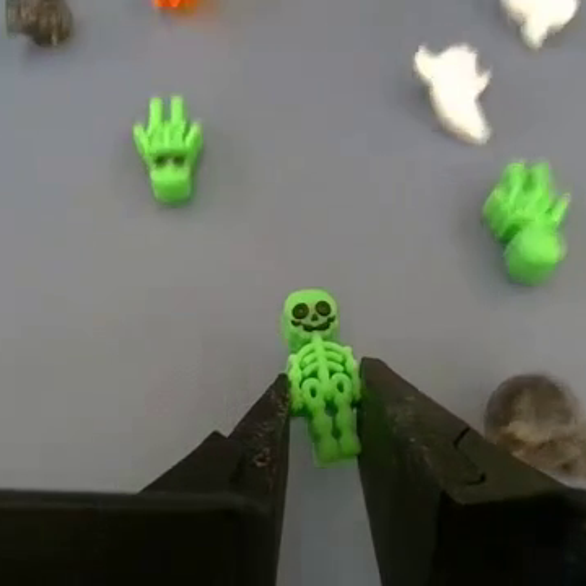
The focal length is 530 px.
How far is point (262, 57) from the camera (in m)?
0.183
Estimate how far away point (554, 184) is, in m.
0.155
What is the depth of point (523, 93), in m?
0.174
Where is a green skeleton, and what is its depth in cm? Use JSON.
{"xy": [323, 375], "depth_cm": 9.9}
